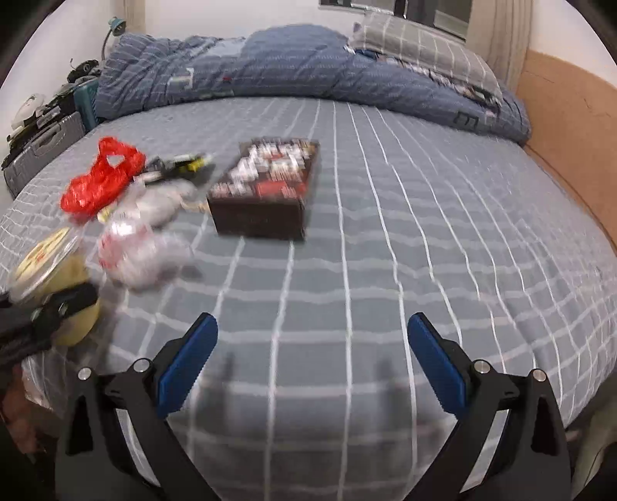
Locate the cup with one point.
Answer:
(58, 285)

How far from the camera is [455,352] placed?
0.240 ft

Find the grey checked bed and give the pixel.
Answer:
(424, 270)

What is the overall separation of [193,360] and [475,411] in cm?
9.9

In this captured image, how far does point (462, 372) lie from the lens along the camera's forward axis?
63mm

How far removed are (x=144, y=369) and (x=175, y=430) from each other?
7.9cm

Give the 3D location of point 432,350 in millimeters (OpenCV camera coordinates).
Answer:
(46, 37, 80)

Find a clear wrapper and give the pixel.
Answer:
(143, 247)

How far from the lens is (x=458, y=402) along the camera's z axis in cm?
5.5

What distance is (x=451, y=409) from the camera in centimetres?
5.8

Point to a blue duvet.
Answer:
(270, 69)

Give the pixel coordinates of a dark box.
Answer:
(266, 189)

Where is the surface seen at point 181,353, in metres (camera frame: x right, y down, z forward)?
(-0.048, 0.036, 0.072)

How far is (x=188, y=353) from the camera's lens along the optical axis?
7.5 cm

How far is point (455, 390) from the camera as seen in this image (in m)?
0.060

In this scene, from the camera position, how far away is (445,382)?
67 mm

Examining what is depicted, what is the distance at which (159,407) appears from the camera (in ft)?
0.158

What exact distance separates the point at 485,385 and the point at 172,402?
0.335 ft

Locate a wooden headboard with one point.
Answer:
(571, 131)
